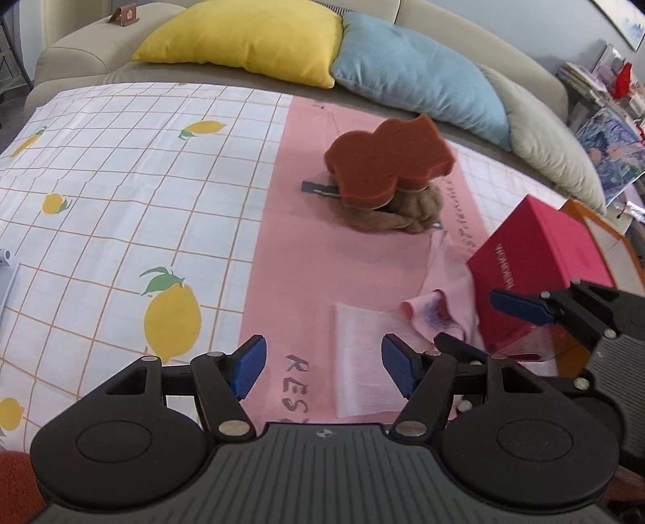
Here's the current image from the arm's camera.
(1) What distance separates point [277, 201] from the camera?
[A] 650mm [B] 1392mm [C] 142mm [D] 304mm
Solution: [D] 304mm
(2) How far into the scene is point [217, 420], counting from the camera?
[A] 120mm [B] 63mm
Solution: [B] 63mm
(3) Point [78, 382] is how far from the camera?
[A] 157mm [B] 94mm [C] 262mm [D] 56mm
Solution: [A] 157mm
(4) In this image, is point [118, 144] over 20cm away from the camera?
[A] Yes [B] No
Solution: [A] Yes
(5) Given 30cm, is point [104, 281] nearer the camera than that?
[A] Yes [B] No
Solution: [A] Yes
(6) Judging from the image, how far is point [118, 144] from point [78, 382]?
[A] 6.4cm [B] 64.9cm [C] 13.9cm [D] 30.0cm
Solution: [D] 30.0cm
